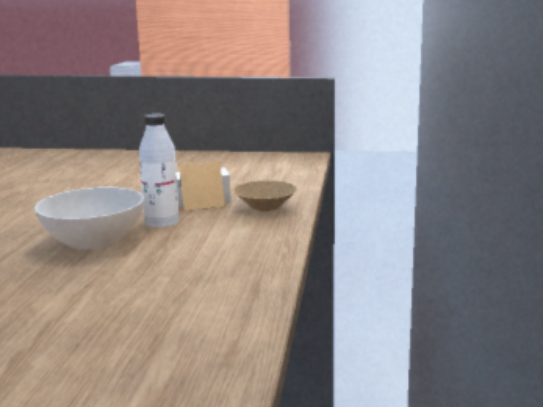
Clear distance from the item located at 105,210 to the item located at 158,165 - 14 mm
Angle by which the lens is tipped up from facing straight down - 72°
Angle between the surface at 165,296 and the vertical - 90°
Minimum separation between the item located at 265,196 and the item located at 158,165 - 93 mm
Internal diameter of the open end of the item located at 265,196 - 103 mm
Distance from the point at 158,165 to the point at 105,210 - 111 mm
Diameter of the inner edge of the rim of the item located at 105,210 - 140 mm
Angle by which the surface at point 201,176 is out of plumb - 21°
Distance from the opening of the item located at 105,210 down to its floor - 58 mm
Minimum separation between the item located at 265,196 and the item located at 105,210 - 158 mm
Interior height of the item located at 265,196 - 29 mm
